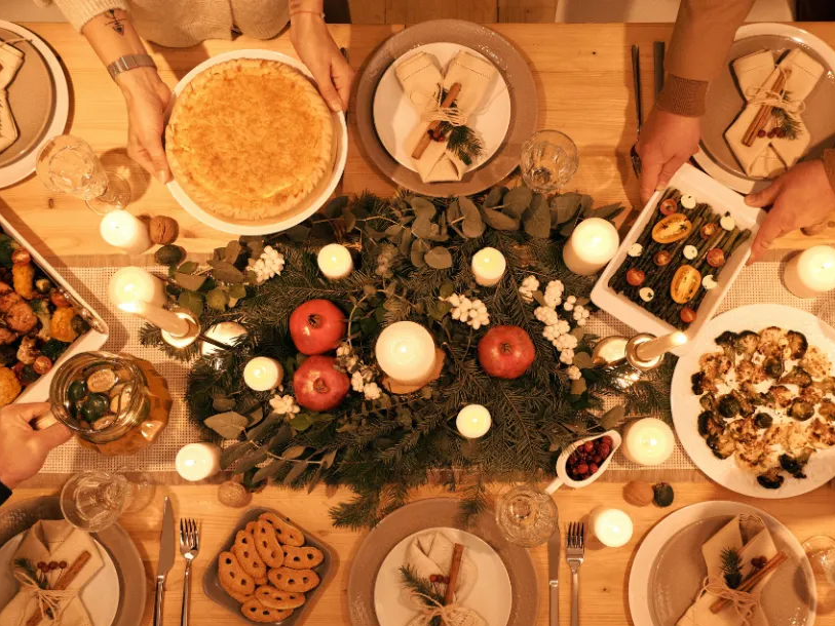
Query: Please verify whether the lens is less than 200cm from the silver knife located at (159, 580). (Y/N)
Result: Y.
Query: How far away does the gray ceramic plate located at (486, 49) sit from the point where this was shot?
Result: 107.4cm.
Query: Straight-line distance, the gray ceramic plate located at (486, 49) to the silver knife located at (159, 580)?
Result: 87.2cm.
Query: Between the spot at (422, 183) and the baked pie located at (250, 140), how far is it?
Result: 24.2cm.
Query: How far does the camera sit from the white round serving plate located at (818, 341)?
Result: 103.4cm.
Query: Depth of the baked pie from the viewer?
Result: 100.3cm.
Query: In this picture, how far from the camera is the spot at (692, 464)?
Result: 103.1cm.
